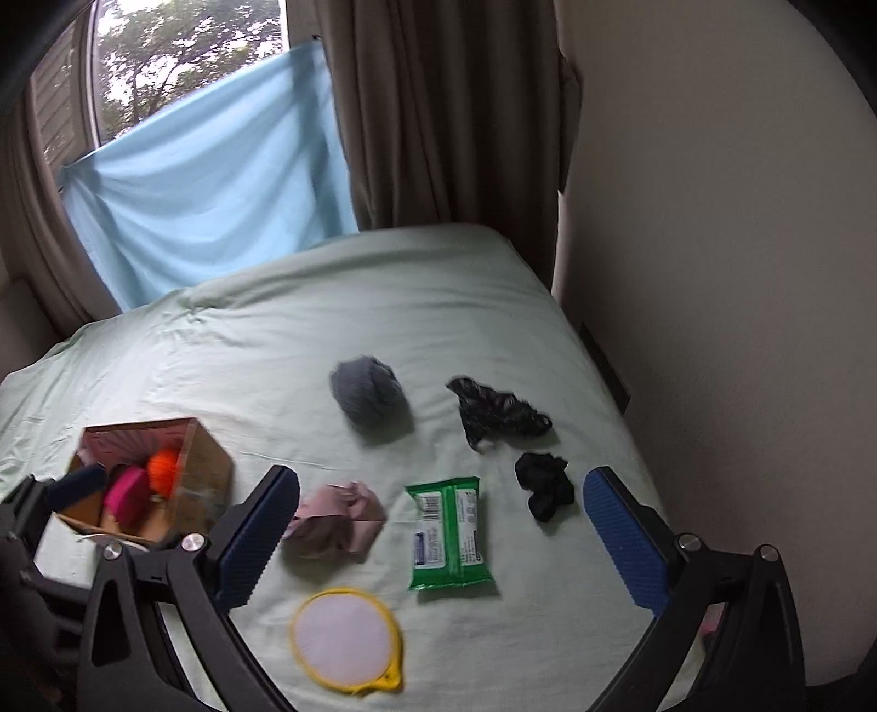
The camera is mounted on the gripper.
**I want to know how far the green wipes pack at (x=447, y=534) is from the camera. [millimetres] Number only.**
285

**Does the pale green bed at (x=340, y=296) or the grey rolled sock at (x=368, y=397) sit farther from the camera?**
pale green bed

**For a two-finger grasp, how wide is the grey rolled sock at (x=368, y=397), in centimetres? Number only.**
7.6

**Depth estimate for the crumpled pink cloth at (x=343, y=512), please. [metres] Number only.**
0.306

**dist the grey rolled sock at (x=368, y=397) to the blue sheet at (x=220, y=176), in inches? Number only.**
37.4

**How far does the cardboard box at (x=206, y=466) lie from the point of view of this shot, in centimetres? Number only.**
32.6

